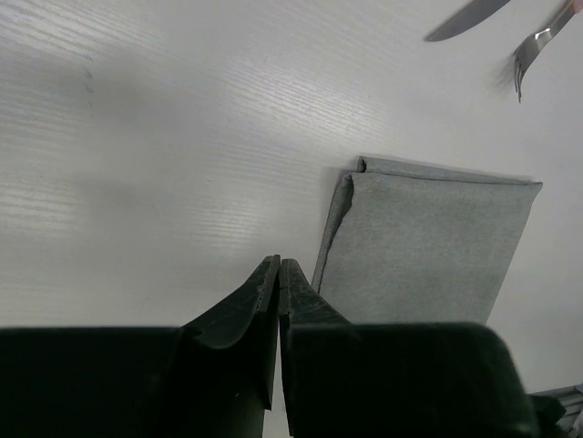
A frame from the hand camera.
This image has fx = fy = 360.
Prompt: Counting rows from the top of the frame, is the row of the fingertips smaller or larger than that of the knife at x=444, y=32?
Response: The row number is larger for the fingertips.

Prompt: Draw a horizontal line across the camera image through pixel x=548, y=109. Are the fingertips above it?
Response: No.

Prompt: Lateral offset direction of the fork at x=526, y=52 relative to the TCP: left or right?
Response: Right for the fork at x=526, y=52.

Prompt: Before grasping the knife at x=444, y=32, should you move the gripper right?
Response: yes

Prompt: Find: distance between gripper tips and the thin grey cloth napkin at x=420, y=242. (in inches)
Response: 8.9 inches away.

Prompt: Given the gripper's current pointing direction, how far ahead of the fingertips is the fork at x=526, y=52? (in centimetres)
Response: Approximately 23.2 centimetres.

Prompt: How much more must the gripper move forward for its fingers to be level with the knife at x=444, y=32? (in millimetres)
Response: I'd say 201 millimetres.

